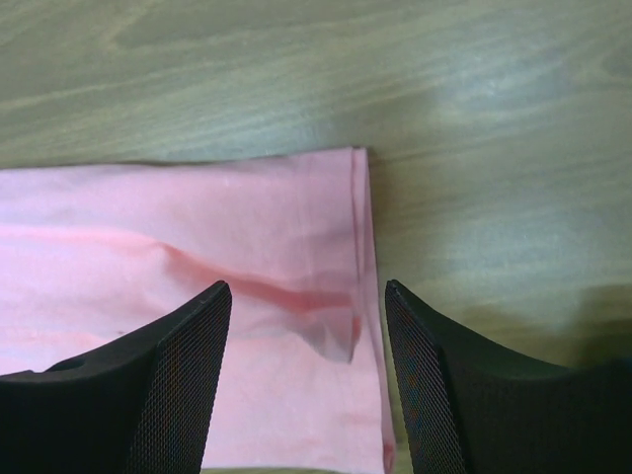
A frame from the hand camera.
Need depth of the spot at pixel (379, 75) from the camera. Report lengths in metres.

0.181 m

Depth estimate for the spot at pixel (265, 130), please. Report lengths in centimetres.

19.9 cm

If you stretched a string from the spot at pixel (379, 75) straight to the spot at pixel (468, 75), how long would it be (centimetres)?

3.9 cm

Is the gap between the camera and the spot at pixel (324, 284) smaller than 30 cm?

yes

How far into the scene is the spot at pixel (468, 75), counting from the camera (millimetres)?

173 mm

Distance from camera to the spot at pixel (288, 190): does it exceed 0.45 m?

no

